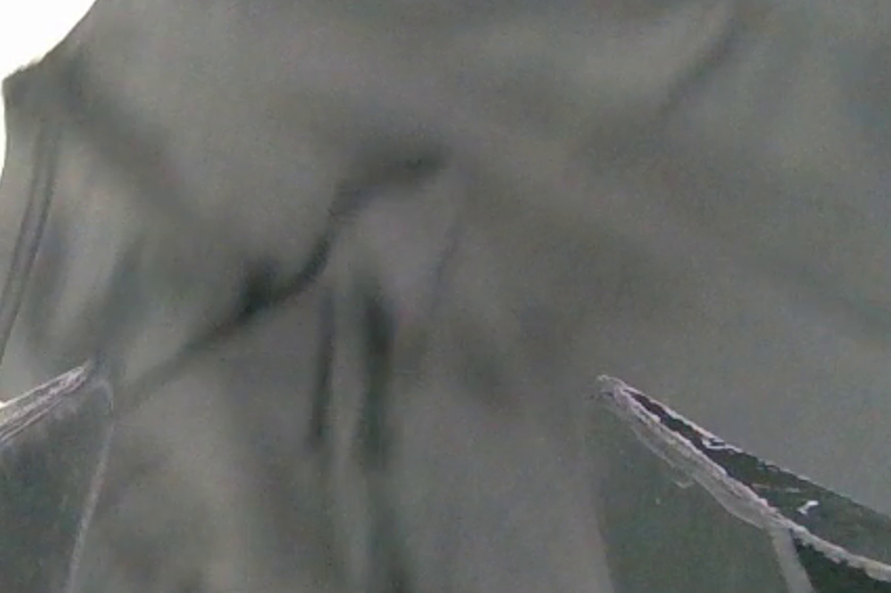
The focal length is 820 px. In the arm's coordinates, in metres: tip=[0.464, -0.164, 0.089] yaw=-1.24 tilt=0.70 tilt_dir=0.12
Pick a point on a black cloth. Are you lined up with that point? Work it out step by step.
Black cloth: pixel (487, 99)
Spot straight below the gripper: (311, 306)
Error right in the picture ≈ 0.045 m
Error up in the picture ≈ 0.054 m
Picture right, in the arm's axes = (cos(yaw), sin(yaw)) = (cos(-1.24), sin(-1.24)) = (0.325, -0.946)
Picture up, in the arm's axes = (-sin(yaw), cos(yaw)) = (0.946, 0.325)
Move = error right * picture right + error up * picture up = 0.045 * (0.325, -0.946) + 0.054 * (0.946, 0.325) = (0.066, -0.025) m
New position = tip + move = (0.464, -0.164) + (0.066, -0.025) = (0.530, -0.189) m
Distance to move = sqrt(0.066^2 + (-0.025)^2) = 0.071 m
Lined up (within 0.02 m)? 0.071 >= 0.02, so no
